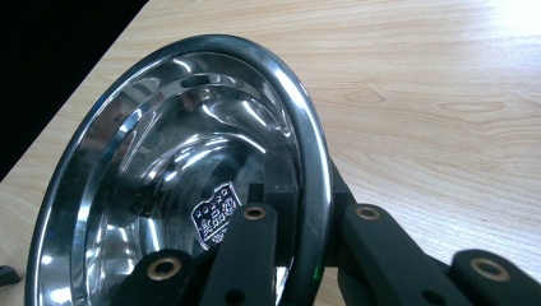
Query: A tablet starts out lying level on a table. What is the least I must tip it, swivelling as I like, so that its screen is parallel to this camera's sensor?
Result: 38°
